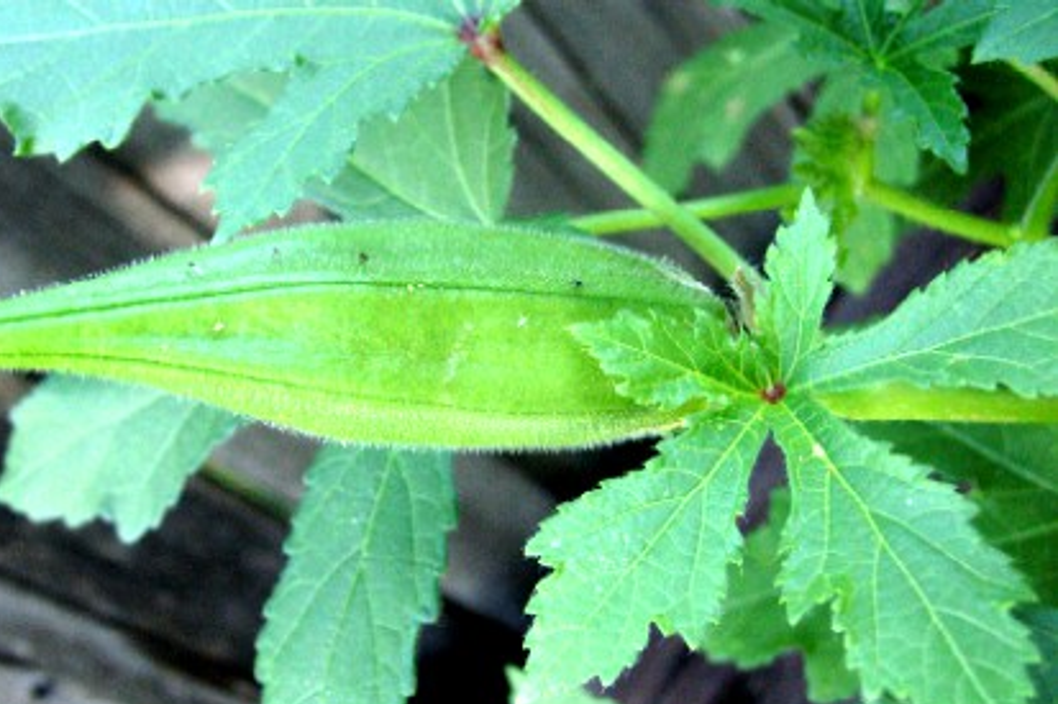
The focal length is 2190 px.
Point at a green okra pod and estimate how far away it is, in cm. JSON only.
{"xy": [349, 331], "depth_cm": 30.4}
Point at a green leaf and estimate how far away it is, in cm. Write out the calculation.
Position in the image: (388, 152)
Opposite edges: (160, 111), (511, 165)
Apparent span = √((511 - 160)² + (165 - 111)²) = 355 px
Actual span ≈ 6.1 cm
Depth = focal length × actual span / apparent span = 2190 × 6.1 / 355 = 37.6 cm
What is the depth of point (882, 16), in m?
0.323
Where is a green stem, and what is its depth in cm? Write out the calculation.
Position in the image: (616, 165)
Opposite edges: (482, 49), (759, 280)
Apparent span = √((759 - 482)² + (280 - 49)²) = 361 px
Actual span ≈ 5.6 cm
Depth = focal length × actual span / apparent span = 2190 × 5.6 / 361 = 34.0 cm
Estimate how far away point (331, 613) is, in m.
0.355
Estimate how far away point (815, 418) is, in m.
0.296
